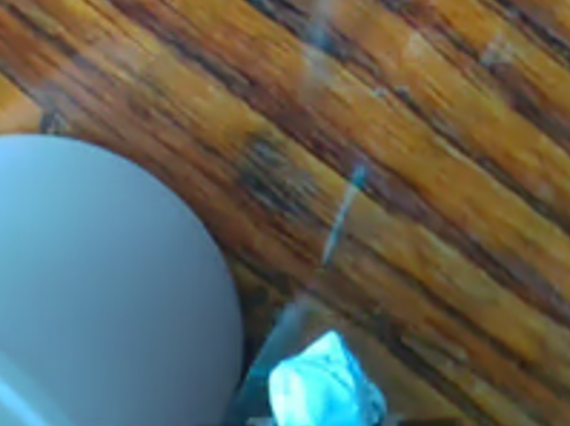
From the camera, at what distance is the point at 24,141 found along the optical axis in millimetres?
394

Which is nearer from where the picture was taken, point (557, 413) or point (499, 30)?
point (499, 30)

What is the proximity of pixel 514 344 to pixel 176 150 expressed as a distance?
0.391ft

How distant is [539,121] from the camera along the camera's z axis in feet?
1.214

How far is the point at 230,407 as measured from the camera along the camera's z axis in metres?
0.425

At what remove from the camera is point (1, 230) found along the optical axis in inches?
13.14

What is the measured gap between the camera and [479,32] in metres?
0.364

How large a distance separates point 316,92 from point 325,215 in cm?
3.9

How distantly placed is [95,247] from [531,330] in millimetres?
136

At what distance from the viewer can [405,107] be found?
0.378 m

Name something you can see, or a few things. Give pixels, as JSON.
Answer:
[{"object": "small white paper wad", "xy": [327, 410]}]

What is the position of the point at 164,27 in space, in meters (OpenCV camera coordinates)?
(-0.036, -0.055, 0.384)

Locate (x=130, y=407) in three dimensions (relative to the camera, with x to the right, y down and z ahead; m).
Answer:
(-0.036, 0.046, 0.316)

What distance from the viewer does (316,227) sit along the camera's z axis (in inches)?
15.66

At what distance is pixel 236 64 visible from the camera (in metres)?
0.383

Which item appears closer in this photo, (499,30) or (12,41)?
(499,30)

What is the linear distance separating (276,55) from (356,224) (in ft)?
0.188

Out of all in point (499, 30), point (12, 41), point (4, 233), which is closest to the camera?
point (4, 233)
